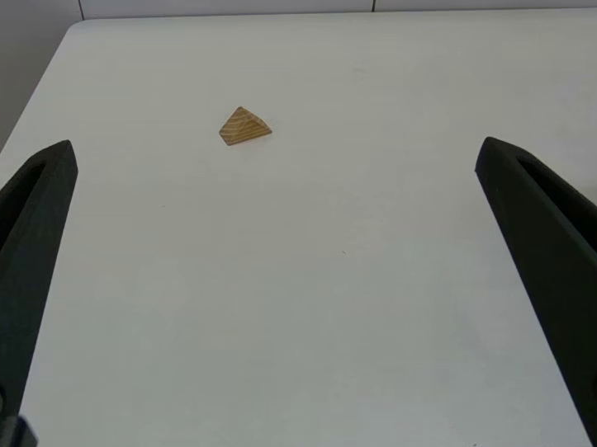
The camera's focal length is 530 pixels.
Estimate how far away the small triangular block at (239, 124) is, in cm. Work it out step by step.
Physical span ≈ 4.2 cm
Opposite edges: (219, 131), (260, 118)
Span in pixels = √((260 - 219)² + (131 - 118)²) = 43 px
Distance = focal length × physical span / span in pixels = 530 × 4.2 / 43 = 51.8 cm
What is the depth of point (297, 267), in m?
0.402
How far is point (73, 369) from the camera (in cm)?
34.2
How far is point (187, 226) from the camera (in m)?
0.434
